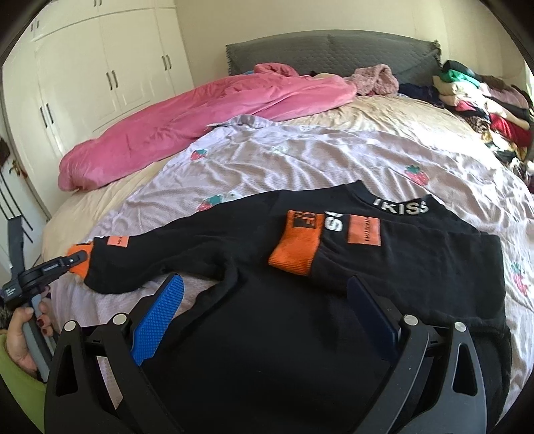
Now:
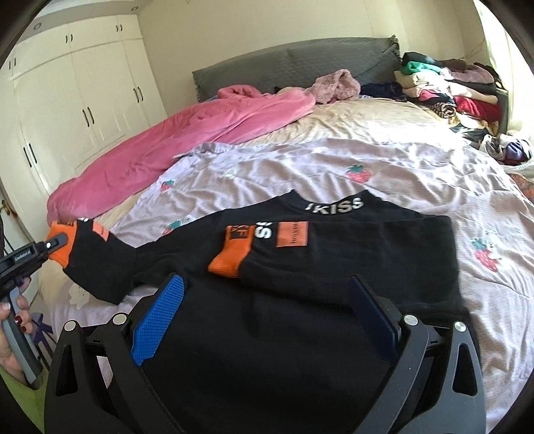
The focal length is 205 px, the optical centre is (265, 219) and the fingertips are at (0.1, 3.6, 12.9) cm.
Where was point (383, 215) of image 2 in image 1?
[446, 224]
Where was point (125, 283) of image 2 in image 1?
[151, 267]
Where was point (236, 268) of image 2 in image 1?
[308, 265]
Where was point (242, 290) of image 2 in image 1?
[310, 290]
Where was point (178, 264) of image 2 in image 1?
[225, 251]
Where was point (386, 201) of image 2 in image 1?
[448, 210]
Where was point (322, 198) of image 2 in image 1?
[385, 195]
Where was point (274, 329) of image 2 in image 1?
[352, 339]
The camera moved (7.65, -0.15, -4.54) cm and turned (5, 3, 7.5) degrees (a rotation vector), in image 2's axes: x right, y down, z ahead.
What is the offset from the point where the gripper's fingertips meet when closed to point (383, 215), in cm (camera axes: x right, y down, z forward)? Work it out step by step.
In image 1: (446, 224)
Lens distortion: too large to triangulate
Depth ≈ 27.1 cm
Right of the camera ≈ 17.7 cm
Down from the camera ≈ -0.6 cm
From the fingertips = (right, down, depth) − fingertips = (17.7, -0.6, 27.1) − (0.1, 3.6, 12.9) = (17.6, -4.2, 14.2) cm
Between the fingers? no
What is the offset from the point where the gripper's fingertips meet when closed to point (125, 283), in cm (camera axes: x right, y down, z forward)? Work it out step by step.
In image 1: (151, 267)
Lens distortion: too large to triangulate
Depth ≈ 25.8 cm
Right of the camera ≈ -22.2 cm
Down from the camera ≈ 10.1 cm
From the fingertips = (right, down, depth) − fingertips = (-22.2, 10.1, 25.8) − (0.1, 3.6, 12.9) = (-22.3, 6.5, 12.9) cm
Between the fingers? no
